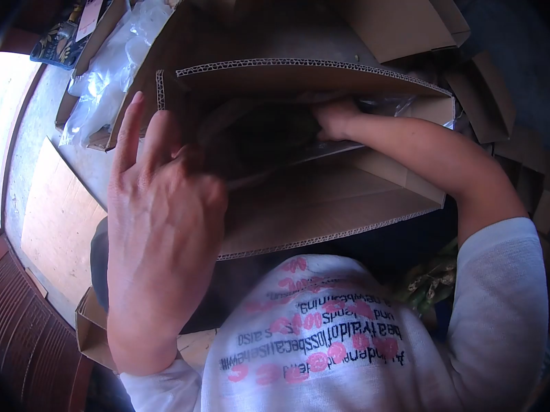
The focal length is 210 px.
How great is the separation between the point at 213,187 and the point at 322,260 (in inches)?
10.83

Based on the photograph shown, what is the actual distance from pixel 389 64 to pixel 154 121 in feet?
2.678

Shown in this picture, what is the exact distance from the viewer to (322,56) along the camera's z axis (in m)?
0.528

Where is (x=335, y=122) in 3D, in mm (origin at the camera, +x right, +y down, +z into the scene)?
(95, -132, 308)

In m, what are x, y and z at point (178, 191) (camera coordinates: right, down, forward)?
(-0.051, -0.007, 0.103)

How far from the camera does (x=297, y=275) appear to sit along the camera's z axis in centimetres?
31.6

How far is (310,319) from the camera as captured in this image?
0.202m

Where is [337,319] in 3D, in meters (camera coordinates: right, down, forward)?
(0.061, 0.112, 0.180)

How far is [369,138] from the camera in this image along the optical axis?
0.253 meters

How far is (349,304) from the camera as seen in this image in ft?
0.638

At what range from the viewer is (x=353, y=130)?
10.92 inches

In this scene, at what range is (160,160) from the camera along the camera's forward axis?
0.108 m

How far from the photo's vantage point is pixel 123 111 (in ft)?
0.898

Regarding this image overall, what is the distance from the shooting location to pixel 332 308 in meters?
0.196
